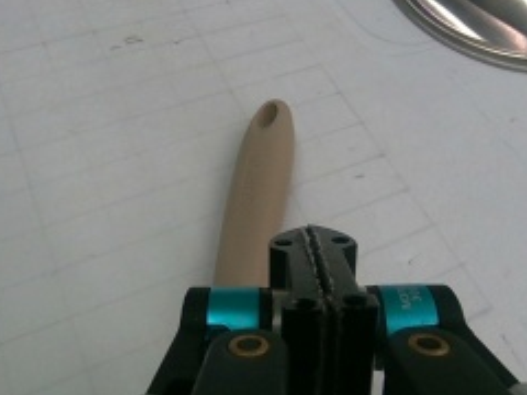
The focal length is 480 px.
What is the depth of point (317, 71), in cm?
23.1
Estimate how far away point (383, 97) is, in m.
0.23
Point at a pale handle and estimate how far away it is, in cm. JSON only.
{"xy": [258, 198], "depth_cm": 18.2}
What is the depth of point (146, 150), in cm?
20.1
